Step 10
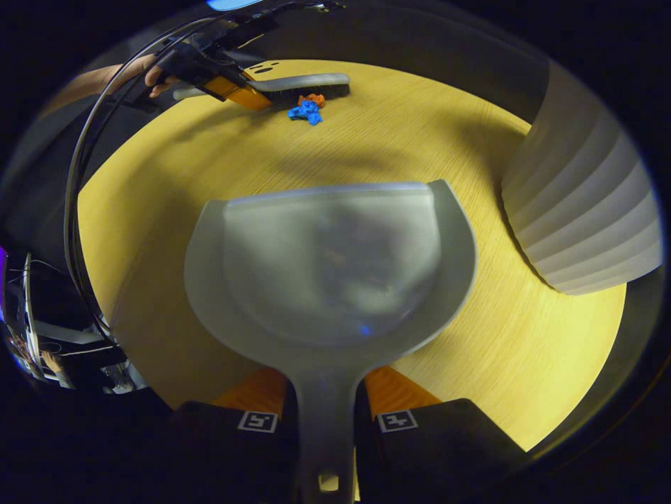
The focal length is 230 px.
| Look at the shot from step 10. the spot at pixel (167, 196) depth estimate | 23.3 centimetres |
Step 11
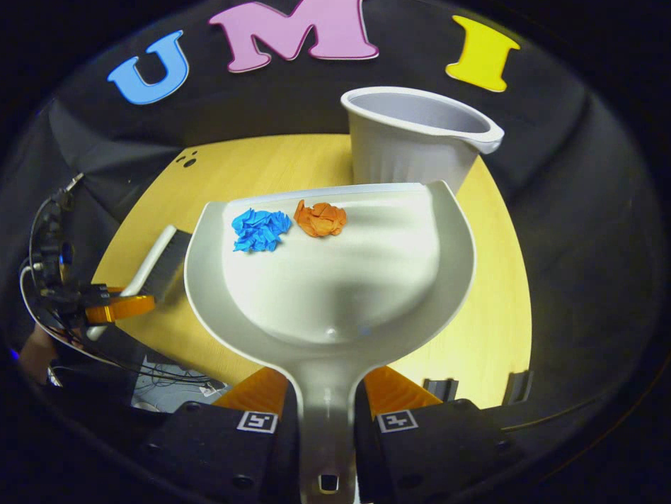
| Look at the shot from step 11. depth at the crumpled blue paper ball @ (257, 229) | 17.8 centimetres |
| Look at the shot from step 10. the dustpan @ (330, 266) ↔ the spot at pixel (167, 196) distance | 25.1 centimetres |
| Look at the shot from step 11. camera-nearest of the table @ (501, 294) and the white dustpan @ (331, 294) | the white dustpan |
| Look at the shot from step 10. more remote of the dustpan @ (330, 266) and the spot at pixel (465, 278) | the dustpan @ (330, 266) |
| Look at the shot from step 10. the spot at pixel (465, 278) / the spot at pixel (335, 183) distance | 15.4 centimetres |
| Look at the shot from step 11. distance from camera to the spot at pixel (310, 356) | 12.5 centimetres |
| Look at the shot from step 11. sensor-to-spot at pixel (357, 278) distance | 16.1 centimetres |
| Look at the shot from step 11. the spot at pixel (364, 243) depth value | 17.0 centimetres |
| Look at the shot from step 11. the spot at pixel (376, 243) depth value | 16.9 centimetres |
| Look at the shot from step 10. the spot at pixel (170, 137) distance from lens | 29.4 centimetres |
